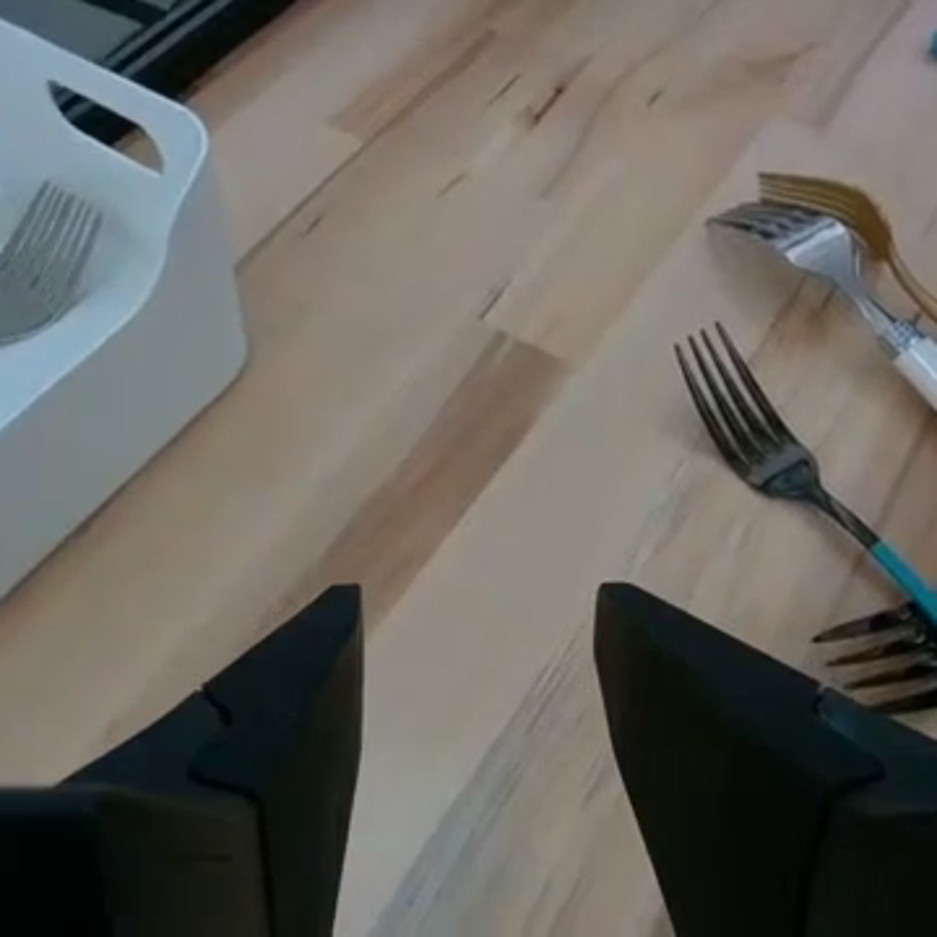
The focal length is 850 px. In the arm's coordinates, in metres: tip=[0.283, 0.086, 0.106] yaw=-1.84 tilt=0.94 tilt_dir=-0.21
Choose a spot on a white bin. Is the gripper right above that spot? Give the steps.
White bin: at (6, 490)
Going straight down, the gripper lands at: (481, 814)
Error right in the image ≈ -0.122 m
Error up in the image ≈ 0.075 m
Image right, in the arm's axes = (cos(yaw), sin(yaw)) = (cos(-1.84), sin(-1.84)) = (-0.266, -0.964)
Image up, in the arm's axes = (-sin(yaw), cos(yaw)) = (0.964, -0.266)
Move = error right · image right + error up · image up = -0.122 · (-0.266, -0.964) + 0.075 · (0.964, -0.266) = (0.105, 0.098) m
Goal = tip + move = (0.283, 0.086) + (0.105, 0.098) = (0.388, 0.184) m
Length of the move = √(0.105² + 0.098²) = 0.144 m
Lined up (within 0.02 m)? 0.144 ≥ 0.02, so no
